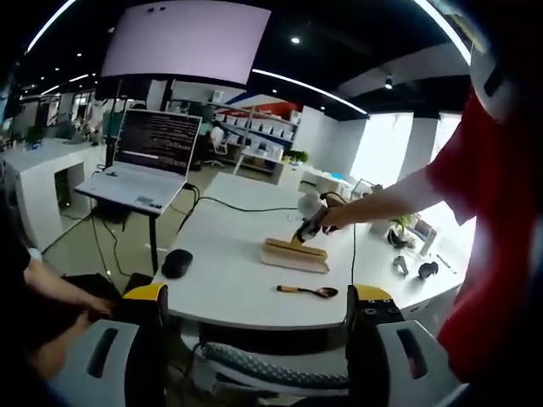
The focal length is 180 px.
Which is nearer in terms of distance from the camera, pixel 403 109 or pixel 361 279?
pixel 361 279

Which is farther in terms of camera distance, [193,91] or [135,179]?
[193,91]

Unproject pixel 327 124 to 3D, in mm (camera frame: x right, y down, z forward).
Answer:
(1975, -2557, 5057)

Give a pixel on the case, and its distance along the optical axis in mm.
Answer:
[295,254], 599 mm

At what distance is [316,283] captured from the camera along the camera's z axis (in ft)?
1.62

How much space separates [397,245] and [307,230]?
896mm

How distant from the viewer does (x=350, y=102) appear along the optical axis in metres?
3.93

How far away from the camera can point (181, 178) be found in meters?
0.61

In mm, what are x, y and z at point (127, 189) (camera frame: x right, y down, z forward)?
(-423, -47, 433)

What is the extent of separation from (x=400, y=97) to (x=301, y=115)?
9.909 feet

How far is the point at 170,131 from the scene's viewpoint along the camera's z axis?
556 millimetres

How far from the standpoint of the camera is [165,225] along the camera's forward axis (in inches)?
71.44

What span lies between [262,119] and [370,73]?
127.47 inches

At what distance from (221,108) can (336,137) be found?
3.76 metres

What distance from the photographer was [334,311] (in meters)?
0.40

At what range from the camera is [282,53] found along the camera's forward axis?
2798mm

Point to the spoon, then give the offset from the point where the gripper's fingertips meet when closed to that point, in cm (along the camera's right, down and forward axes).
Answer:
(307, 290), offset (11.9, 18.8, 32.7)

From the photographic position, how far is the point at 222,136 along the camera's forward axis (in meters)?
4.50

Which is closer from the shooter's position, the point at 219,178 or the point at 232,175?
the point at 219,178

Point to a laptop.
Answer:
(148,161)
